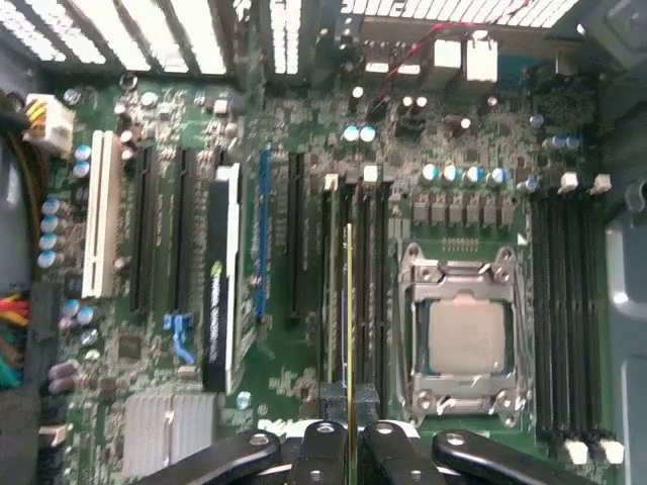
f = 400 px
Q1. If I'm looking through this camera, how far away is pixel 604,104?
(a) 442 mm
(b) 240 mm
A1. (b)

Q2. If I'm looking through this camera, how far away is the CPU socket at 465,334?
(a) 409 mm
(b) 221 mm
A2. (b)

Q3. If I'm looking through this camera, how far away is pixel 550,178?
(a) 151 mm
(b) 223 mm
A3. (b)

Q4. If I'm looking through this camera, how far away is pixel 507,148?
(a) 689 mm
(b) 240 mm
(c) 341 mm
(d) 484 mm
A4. (b)

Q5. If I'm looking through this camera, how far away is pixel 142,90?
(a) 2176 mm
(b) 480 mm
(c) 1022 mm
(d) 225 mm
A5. (d)

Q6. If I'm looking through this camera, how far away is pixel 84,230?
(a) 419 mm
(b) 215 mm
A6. (b)

